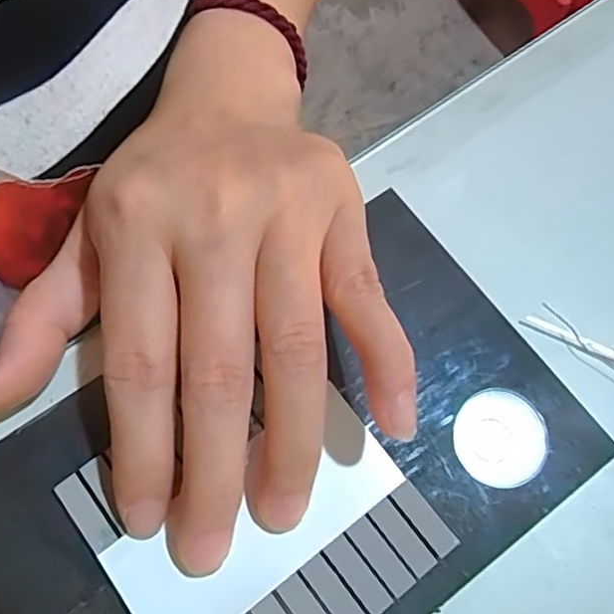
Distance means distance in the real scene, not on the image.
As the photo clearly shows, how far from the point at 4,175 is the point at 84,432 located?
7.6 cm

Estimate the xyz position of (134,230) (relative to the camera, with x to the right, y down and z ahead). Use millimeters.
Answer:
(-43, -19, 149)

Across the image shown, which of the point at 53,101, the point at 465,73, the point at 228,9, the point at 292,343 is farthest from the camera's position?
the point at 465,73

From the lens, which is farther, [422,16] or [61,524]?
[422,16]

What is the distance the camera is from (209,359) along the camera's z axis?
5.66 inches

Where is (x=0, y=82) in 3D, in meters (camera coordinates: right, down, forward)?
(-0.087, -0.064, 0.170)

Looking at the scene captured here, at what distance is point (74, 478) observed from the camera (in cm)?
16.3

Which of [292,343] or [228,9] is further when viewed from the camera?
[228,9]

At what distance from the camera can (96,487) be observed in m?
0.163

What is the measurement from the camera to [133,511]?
154 millimetres

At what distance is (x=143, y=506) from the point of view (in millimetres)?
154

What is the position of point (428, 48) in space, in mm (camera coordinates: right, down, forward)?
(248, -532, 1286)

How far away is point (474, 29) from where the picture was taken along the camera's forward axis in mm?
1295

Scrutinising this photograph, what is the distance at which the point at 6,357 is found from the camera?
0.157m

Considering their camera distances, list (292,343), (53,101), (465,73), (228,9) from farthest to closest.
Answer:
1. (465,73)
2. (228,9)
3. (53,101)
4. (292,343)

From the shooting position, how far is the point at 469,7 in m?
1.372

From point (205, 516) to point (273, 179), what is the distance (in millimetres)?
87

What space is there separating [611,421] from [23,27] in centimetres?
20.5

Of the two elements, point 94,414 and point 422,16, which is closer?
point 94,414

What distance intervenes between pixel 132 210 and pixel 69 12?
66 mm

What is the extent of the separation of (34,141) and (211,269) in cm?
6.8

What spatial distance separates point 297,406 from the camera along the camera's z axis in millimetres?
148

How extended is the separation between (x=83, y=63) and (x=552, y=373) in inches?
6.51
